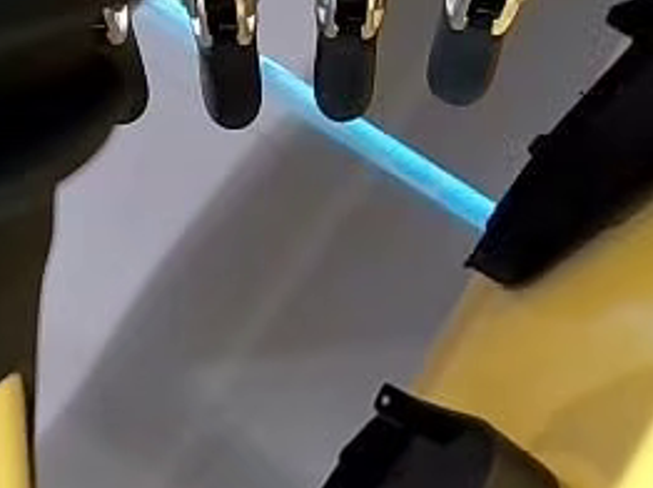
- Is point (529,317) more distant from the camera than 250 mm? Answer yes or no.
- Yes
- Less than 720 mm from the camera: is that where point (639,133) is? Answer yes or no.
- Yes
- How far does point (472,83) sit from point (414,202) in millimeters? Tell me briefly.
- In the real scene, point (414,202) and point (472,83) are separated by 587 mm, point to point.
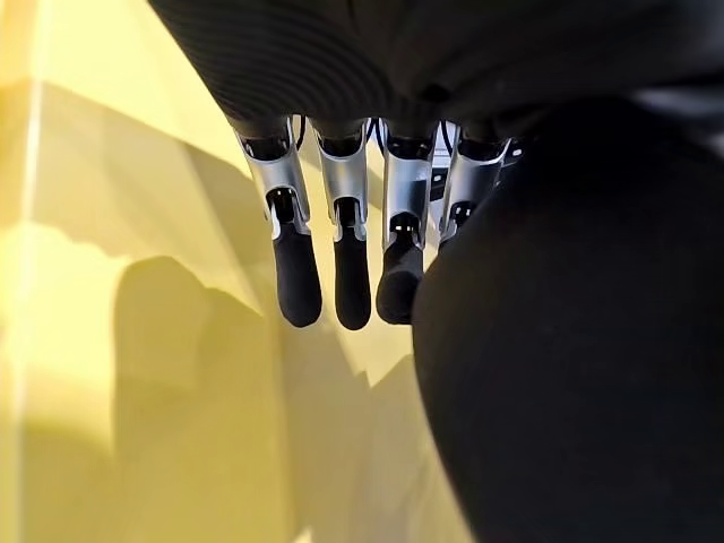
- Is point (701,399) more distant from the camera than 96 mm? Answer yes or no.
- No
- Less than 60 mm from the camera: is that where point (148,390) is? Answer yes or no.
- No
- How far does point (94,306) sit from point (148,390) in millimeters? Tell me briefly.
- In the real scene, point (148,390) and point (94,306) are separated by 35 mm, point to point.
